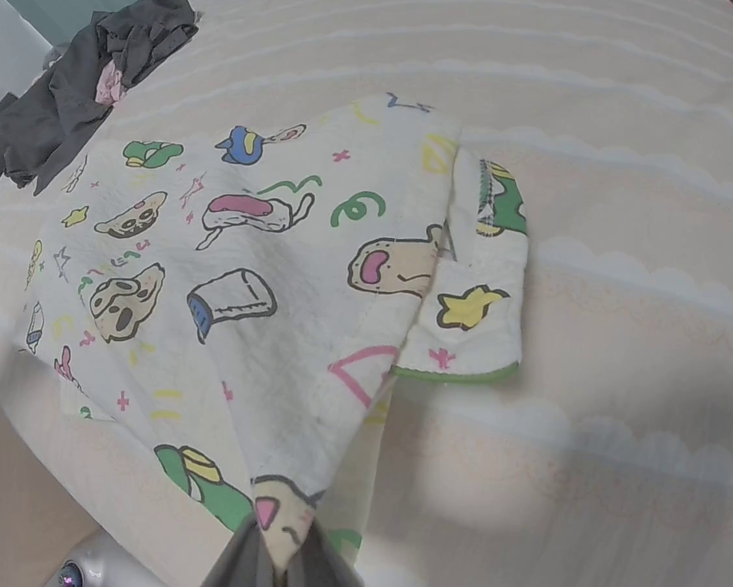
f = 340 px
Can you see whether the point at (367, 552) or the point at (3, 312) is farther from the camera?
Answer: The farther one is the point at (3, 312).
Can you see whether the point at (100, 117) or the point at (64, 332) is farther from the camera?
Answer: The farther one is the point at (100, 117).
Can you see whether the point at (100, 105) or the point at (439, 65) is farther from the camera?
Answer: The farther one is the point at (100, 105).
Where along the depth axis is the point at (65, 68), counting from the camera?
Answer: Approximately 14.5 inches.
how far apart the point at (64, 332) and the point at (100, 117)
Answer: roughly 19.1 inches
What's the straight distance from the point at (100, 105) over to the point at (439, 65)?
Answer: Roughly 20.3 inches in a straight line.
